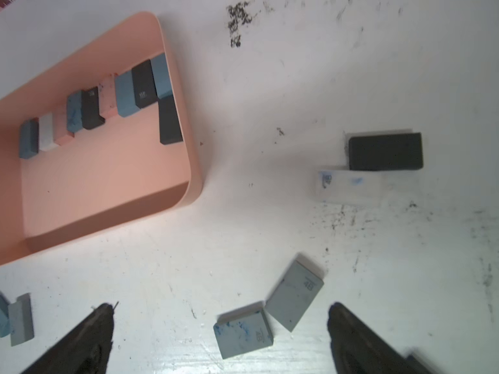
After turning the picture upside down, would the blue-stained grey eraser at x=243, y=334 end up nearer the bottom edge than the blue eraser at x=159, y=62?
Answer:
No
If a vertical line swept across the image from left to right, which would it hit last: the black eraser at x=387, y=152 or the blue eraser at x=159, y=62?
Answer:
The black eraser
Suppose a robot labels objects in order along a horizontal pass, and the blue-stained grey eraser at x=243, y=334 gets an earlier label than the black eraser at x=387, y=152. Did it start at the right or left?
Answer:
Left
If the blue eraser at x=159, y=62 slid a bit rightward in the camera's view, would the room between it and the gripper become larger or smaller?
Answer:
Smaller
